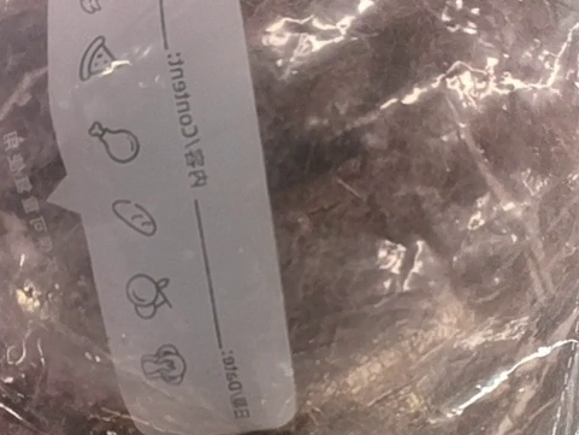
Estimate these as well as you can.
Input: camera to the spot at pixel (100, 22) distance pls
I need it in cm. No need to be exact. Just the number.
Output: 10
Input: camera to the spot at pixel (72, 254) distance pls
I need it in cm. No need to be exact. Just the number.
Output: 9
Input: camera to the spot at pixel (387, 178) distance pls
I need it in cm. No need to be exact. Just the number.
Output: 11
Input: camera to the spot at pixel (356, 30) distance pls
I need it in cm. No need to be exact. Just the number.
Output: 11
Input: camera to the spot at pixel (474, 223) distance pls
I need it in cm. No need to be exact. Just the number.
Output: 11
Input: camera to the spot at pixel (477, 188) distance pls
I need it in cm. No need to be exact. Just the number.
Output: 11
